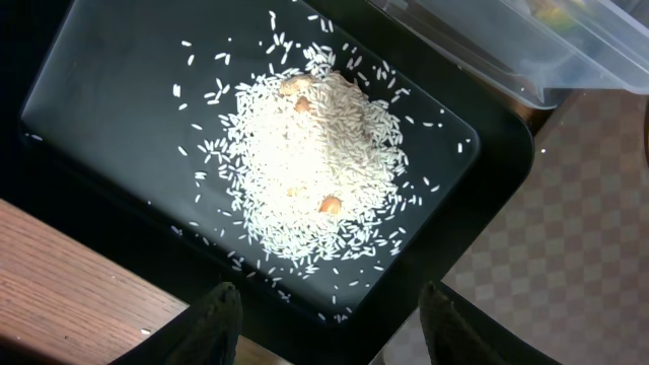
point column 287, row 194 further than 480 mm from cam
Nope.
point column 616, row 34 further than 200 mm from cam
Nope.
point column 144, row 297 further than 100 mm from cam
Yep.
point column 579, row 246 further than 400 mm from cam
Nope.
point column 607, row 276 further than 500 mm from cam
Nope.
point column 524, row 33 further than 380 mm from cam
Nope.
